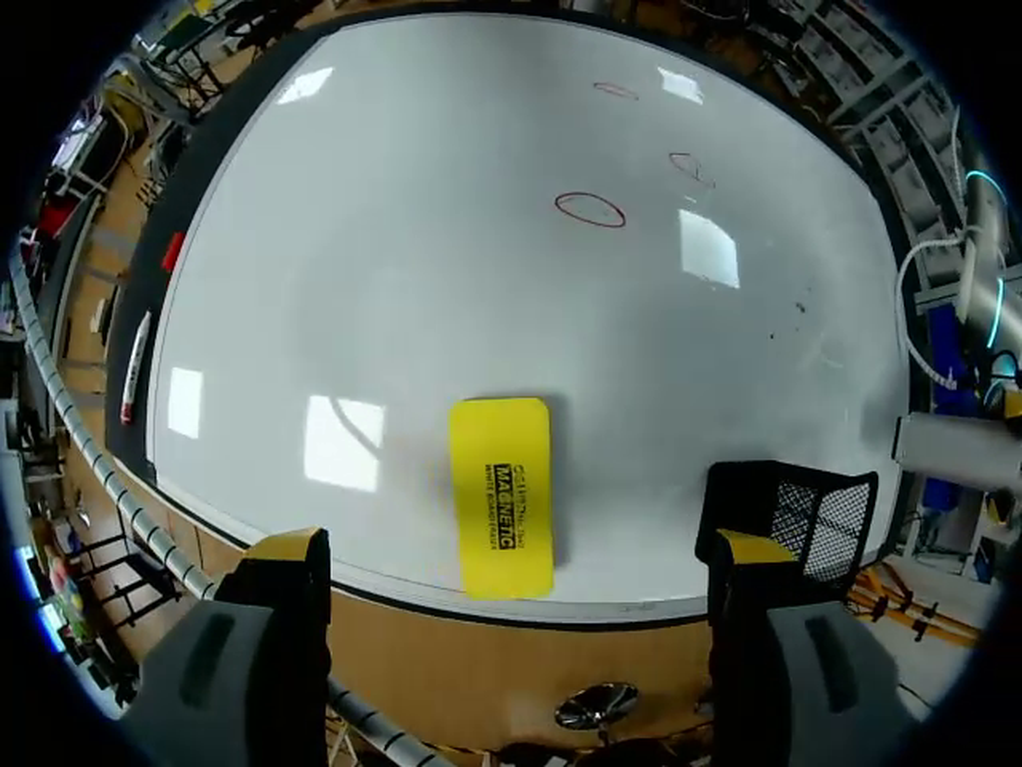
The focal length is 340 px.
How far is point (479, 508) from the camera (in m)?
0.16
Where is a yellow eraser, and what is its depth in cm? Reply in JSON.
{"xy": [499, 435], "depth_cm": 16.2}
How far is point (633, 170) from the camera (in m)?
0.20
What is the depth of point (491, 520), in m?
0.16
